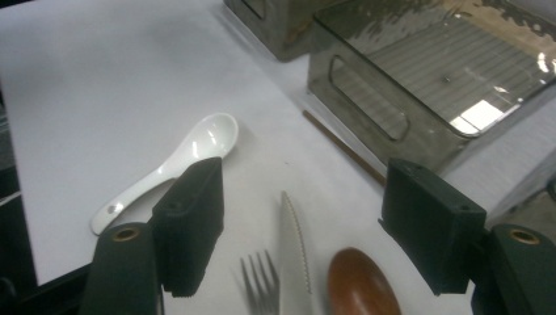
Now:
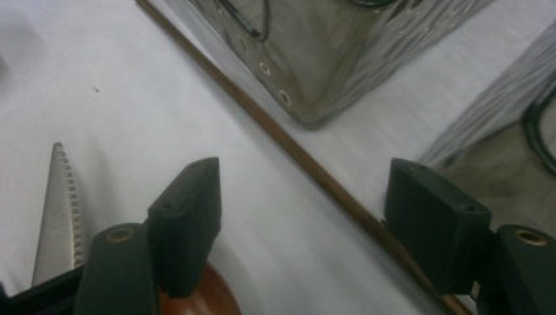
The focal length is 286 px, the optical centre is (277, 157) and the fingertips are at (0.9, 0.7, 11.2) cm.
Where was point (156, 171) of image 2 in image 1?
[327, 211]
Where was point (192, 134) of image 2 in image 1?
[345, 191]
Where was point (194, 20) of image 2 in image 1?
[338, 126]
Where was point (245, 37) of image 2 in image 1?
[387, 141]
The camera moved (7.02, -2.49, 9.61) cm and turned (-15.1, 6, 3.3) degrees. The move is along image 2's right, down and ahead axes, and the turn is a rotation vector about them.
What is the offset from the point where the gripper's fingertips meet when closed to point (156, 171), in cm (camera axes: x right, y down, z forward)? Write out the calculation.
Same point in image 1: (327, 211)
Lens distortion: small
Corrected for the turn = (327, 211) rotated by (15.1, -6, -3.3) degrees = (297, 133)
Disparity in x = 297 - 156 = 141 px
Pixels from centre = 297 - 277 = 20 px
Depth = (focal length × move right - pixels from centre × move ahead) / disparity = (286 × 7.02 - 20 × 9.61) / 141 = (2007.72 - 192.2) / 141 = 1815.52 / 141 = 12.9 cm
Right of the camera = (x - centre x) × depth / focal length = (156 - 277) × 12.9 / 286 = -5.5 cm
Down from the camera = (y - centre y) × depth / focal length = (171 - 157) × 12.9 / 286 = 0.6 cm
From the fingertips = (right, down, depth) - fingertips = (-5.5, 0.6, 12.9) - (0.9, 0.7, 11.2) = (-6.4, -0.1, 1.7) cm
Between the fingers? no
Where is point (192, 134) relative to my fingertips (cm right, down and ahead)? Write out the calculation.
Same point in image 1: (345, 191)
Lens distortion: small
Corrected for the turn = (345, 191) rotated by (15.1, -6, -3.3) degrees = (314, 112)
Disparity in x = 314 - 192 = 122 px
Pixels from centre = 314 - 277 = 37 px
Depth = (focal length × move right - pixels from centre × move ahead) / disparity = (286 × 7.02 - 37 × 9.61) / 122 = (2007.72 - 355.57) / 122 = 1652.15 / 122 = 13.5 cm
Right of the camera = (x - centre x) × depth / focal length = (192 - 277) × 13.5 / 286 = -4.0 cm
Down from the camera = (y - centre y) × depth / focal length = (134 - 157) × 13.5 / 286 = -1.1 cm
From the fingertips = (right, down, depth) - fingertips = (-4.0, -1.1, 13.5) - (0.9, 0.7, 11.2) = (-4.9, -1.8, 2.3) cm
Between the fingers? no
